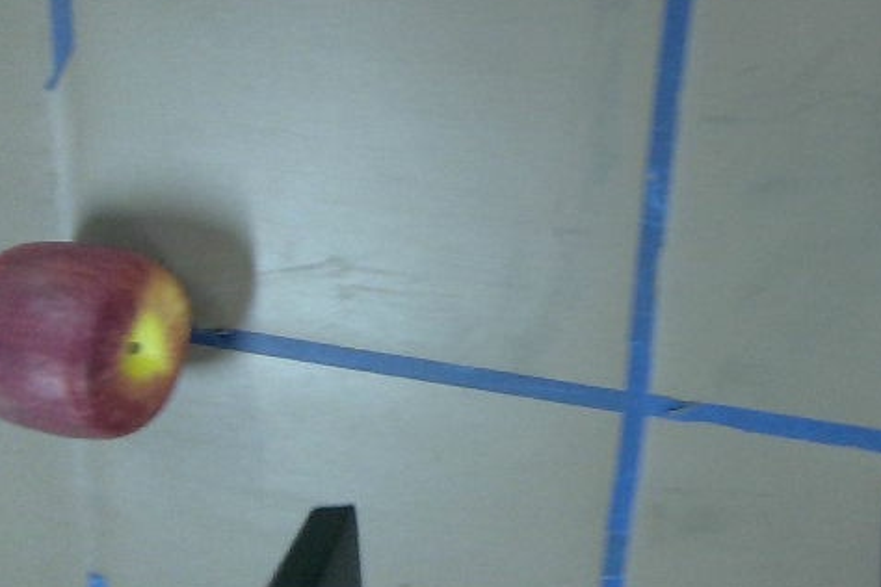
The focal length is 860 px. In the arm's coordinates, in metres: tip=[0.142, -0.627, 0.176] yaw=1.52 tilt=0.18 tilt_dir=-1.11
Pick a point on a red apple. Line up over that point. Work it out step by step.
Red apple: pixel (71, 331)
Going straight down, the gripper lands at: (654, 267)
Offset right in the image ≈ -0.212 m
Offset up in the image ≈ -0.015 m
Image right, in the arm's axes = (cos(yaw), sin(yaw)) = (cos(1.52), sin(1.52)) = (0.051, 0.999)
Image up, in the arm's axes = (-sin(yaw), cos(yaw)) = (-0.999, 0.051)
Move = offset right * image right + offset up * image up = -0.212 * (0.051, 0.999) + (-0.015) * (-0.999, 0.051) = (0.004, -0.213) m
Goal = tip + move = (0.142, -0.627) + (0.004, -0.213) = (0.146, -0.840) m
Distance to move = sqrt(0.004^2 + (-0.213)^2) = 0.213 m
Lined up before moving (within 0.02 m)? 0.213 >= 0.02, so no
